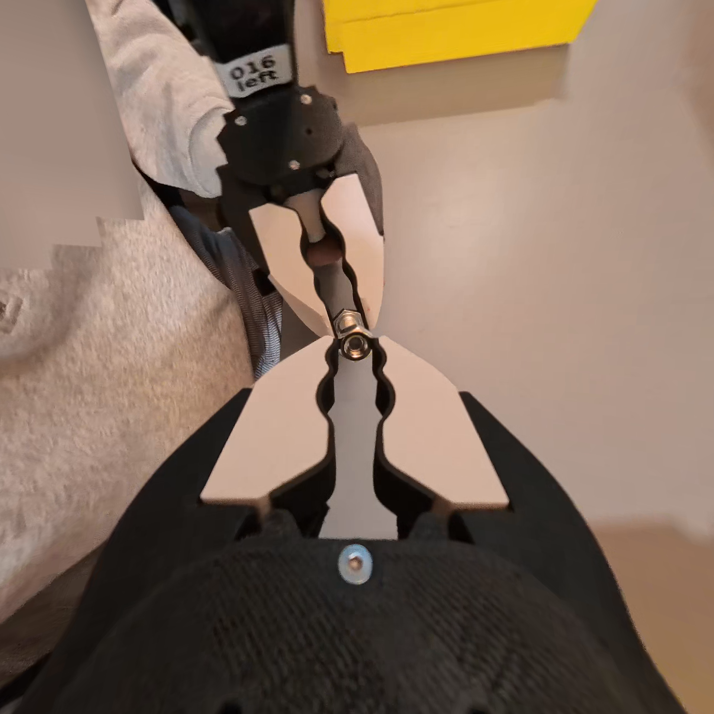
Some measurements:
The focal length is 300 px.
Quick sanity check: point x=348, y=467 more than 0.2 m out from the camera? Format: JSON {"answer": true}
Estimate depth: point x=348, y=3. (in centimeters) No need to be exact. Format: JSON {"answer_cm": 29}
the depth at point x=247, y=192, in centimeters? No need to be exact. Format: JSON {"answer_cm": 18}
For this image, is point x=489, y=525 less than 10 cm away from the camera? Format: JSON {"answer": true}
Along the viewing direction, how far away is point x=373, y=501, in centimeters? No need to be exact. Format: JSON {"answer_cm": 25}
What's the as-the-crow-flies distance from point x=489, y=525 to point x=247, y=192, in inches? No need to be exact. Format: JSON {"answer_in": 8}
